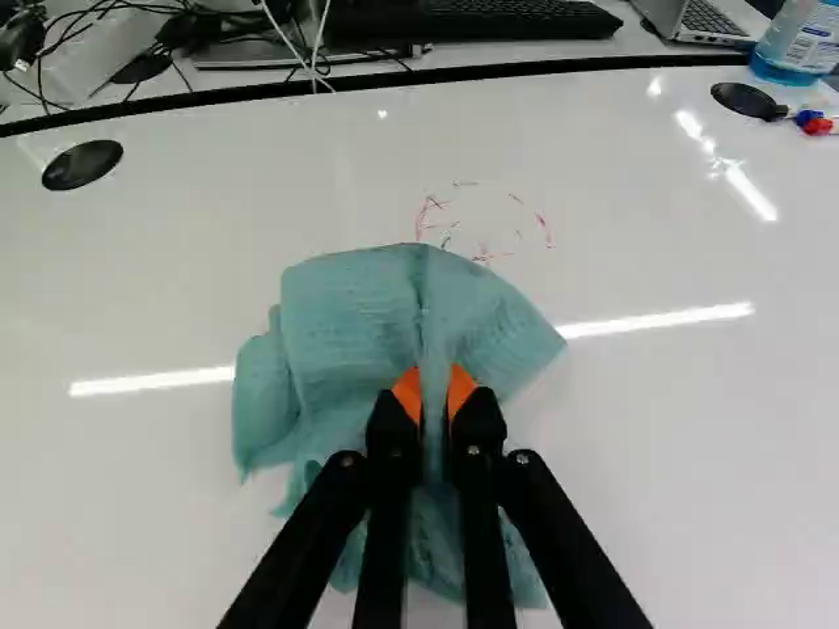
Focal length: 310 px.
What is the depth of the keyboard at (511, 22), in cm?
44.8
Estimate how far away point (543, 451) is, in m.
0.195
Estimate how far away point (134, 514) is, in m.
0.174
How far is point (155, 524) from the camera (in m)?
0.172
